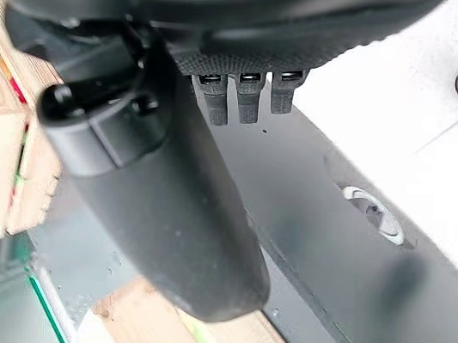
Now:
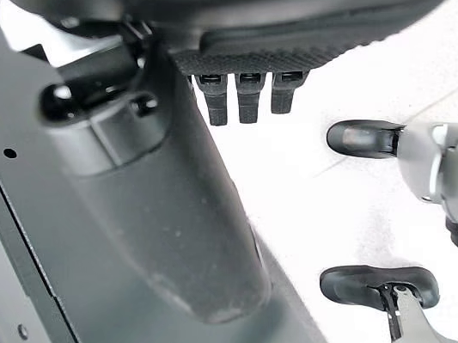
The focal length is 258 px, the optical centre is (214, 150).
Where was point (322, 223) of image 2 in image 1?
out of view
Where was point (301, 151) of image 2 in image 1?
[424, 105]
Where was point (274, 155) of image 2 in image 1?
[393, 115]
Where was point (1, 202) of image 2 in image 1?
hidden
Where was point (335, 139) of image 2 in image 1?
out of view
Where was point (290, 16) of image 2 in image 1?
on the gripper
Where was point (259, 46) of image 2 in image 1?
on the gripper
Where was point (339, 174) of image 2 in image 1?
out of view
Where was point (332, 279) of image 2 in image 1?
out of view
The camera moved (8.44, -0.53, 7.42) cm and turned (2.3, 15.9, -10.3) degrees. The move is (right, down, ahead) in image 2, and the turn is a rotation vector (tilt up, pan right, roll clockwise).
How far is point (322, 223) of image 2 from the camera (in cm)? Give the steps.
In image 1: out of view, so can't triangulate
Estimated depth ≈ 49.6 cm
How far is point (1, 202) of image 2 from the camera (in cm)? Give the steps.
In image 1: hidden, so can't triangulate
Estimated depth ≈ 24.3 cm
